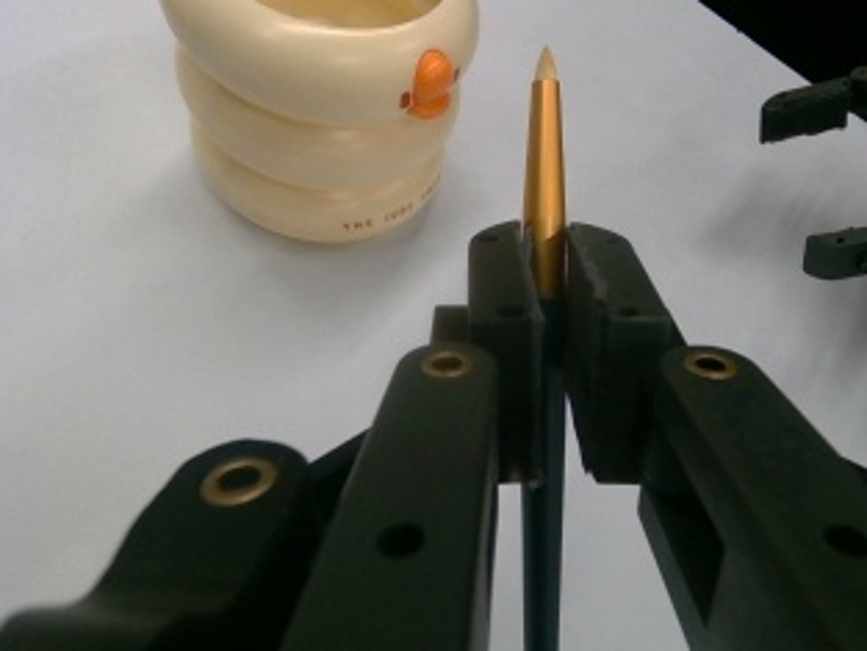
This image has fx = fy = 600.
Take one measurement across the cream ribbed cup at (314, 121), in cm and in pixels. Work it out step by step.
Real size ≈ 9.2 cm
Opposite edges: (189, 121), (452, 121)
Apparent size = 452 - 189 = 263 px
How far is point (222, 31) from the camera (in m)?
0.17
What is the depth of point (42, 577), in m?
0.18
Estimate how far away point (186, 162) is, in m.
0.25
